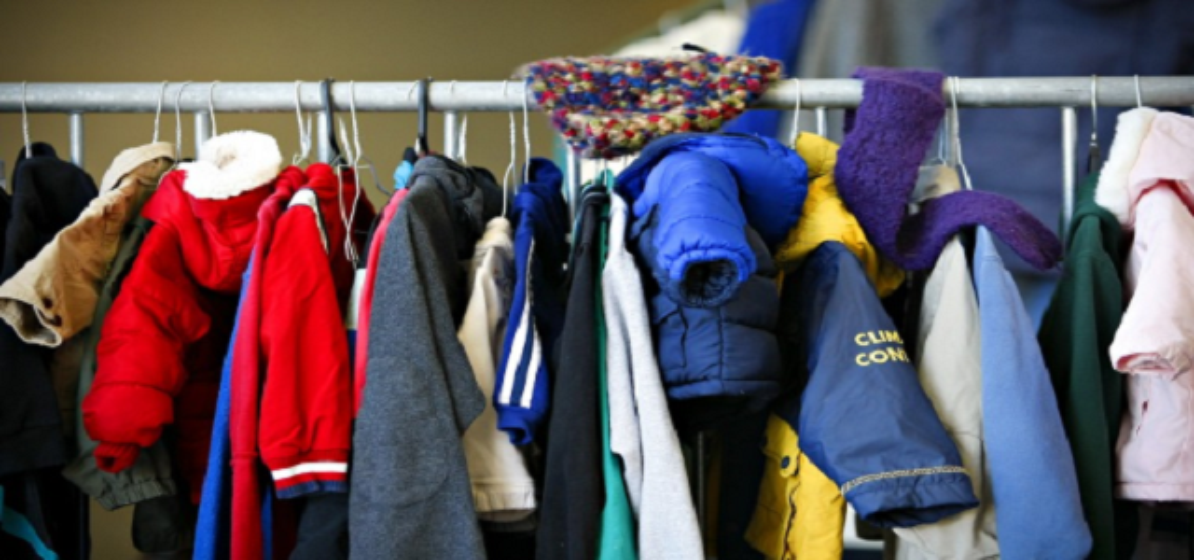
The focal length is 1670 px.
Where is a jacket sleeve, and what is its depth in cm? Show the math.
Location: (303, 363)
Edges: (295, 206), (306, 493)
Apparent size = √((306 − 295)² + (493 − 206)²) = 287 px
True size ≈ 26.9 cm
Distance = focal length × true size / apparent size = 1670 × 26.9 / 287 = 156.5 cm
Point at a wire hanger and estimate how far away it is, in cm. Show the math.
Location: (512, 157)
Edges: (504, 217), (508, 81)
Apparent size = √((508 − 504)² + (217 − 81)²) = 136 px
True size ≈ 14.4 cm
Distance = focal length × true size / apparent size = 1670 × 14.4 / 136 = 176.8 cm
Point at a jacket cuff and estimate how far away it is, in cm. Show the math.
Location: (911, 495)
Edges: (847, 499), (972, 491)
Apparent size = √((972 − 847)² + (499 − 491)²) = 125 px
True size ≈ 11.3 cm
Distance = focal length × true size / apparent size = 1670 × 11.3 / 125 = 151.0 cm
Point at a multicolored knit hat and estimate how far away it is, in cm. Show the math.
Location: (644, 96)
Edges: (540, 105), (780, 77)
Apparent size = √((780 − 540)² + (105 − 77)²) = 242 px
True size ≈ 24.6 cm
Distance = focal length × true size / apparent size = 1670 × 24.6 / 242 = 169.8 cm
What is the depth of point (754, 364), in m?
1.498
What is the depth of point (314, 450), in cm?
154.5
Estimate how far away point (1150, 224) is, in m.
1.627
